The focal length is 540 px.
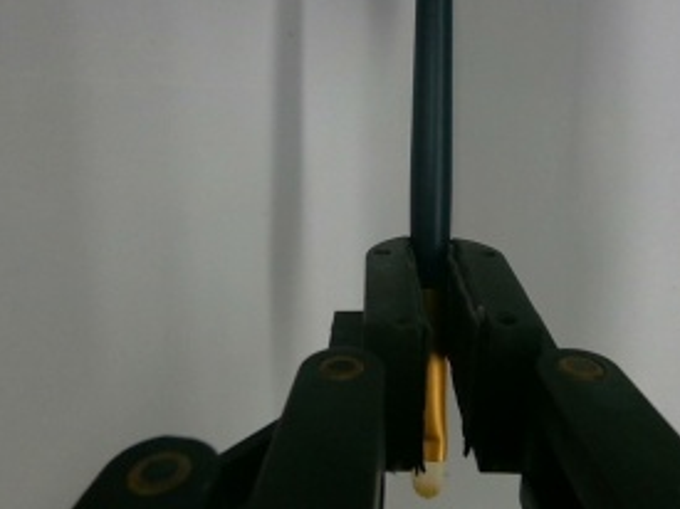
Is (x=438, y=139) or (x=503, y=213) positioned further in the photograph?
(x=503, y=213)

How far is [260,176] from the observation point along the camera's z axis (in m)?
0.157

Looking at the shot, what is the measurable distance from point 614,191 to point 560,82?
0.129ft

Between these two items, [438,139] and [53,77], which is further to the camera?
[53,77]

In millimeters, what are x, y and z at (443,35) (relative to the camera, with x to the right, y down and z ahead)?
(16, -34, 82)

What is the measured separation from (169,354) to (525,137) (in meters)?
0.126

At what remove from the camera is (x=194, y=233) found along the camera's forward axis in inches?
6.19

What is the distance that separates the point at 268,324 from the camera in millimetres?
162

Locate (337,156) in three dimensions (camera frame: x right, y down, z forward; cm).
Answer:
(0.0, -2.9, 15.8)

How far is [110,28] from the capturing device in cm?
14.9

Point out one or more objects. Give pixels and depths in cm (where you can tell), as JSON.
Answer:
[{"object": "dark teal pencil", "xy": [431, 105], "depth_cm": 8.2}, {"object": "gold ferrule", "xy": [433, 401]}]

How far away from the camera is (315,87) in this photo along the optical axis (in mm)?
156

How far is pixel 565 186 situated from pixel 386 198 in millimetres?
58

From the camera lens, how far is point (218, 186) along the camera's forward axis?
0.513 ft

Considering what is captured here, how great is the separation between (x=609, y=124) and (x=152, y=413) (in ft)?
0.546

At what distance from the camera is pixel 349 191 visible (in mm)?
160

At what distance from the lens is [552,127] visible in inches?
6.43

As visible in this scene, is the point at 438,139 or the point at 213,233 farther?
the point at 213,233
